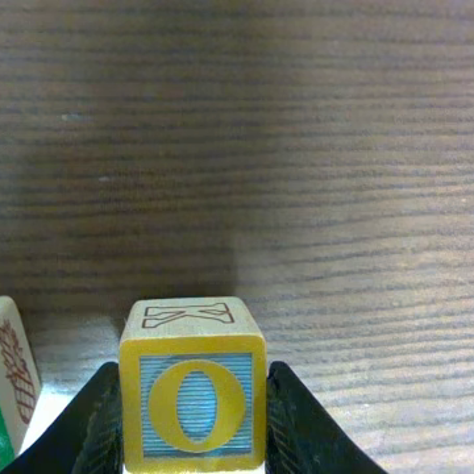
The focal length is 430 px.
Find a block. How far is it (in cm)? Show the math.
Location: (192, 341)
Opposite edges: (121, 385), (265, 383)
Size in the image = sqrt((265 - 121)^2 + (385 - 383)^2) = 144 px
True size: about 2.7 cm
Distance = focal length * true size / size in the image = 430 * 2.7 / 144 = 8.1 cm
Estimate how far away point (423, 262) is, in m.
0.13
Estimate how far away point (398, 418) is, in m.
0.13
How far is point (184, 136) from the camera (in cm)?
11.2
